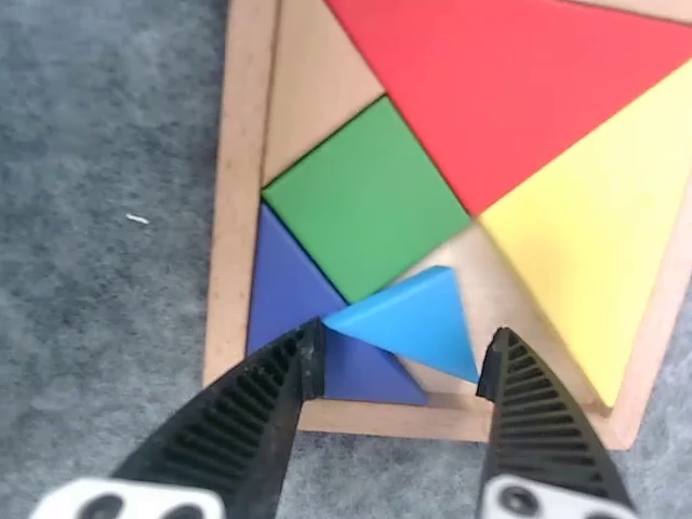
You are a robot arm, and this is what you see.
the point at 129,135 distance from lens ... 11.2 cm
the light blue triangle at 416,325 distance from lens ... 12.1 cm
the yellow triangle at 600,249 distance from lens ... 12.4 cm
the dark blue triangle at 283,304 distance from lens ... 11.9 cm
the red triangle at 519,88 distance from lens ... 11.3 cm
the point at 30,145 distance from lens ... 11.0 cm
